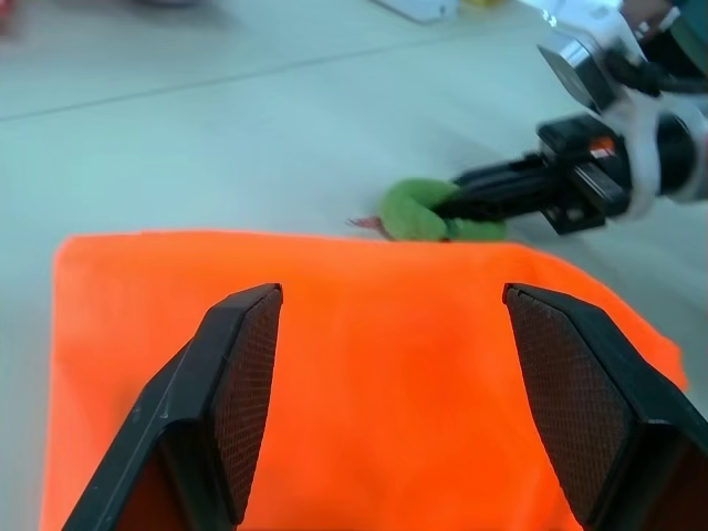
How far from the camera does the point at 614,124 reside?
22.8 centimetres

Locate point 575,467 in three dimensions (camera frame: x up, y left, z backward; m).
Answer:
(-0.033, -0.037, -0.072)

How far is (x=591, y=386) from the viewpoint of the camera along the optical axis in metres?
0.068

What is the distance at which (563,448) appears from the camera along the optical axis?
0.076 metres

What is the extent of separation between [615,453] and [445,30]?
564mm

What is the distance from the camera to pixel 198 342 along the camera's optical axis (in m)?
0.072

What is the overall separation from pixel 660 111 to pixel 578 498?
0.230 m

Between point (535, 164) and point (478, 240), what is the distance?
57mm

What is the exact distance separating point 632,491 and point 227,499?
0.195 feet

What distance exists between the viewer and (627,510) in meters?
0.063

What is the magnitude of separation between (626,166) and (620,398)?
0.693 ft

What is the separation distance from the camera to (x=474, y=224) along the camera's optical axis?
25.2 cm

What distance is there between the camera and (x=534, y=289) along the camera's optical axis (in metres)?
0.095

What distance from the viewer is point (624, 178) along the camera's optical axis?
23.0 centimetres

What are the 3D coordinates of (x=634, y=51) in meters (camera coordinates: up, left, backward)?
(0.101, -0.131, -0.202)

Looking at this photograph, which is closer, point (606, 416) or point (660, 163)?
point (606, 416)

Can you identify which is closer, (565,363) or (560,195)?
(565,363)

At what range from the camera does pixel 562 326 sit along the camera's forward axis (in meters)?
0.077

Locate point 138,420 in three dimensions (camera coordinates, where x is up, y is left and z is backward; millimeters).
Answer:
(-22, 30, -61)

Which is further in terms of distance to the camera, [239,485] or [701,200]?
[701,200]
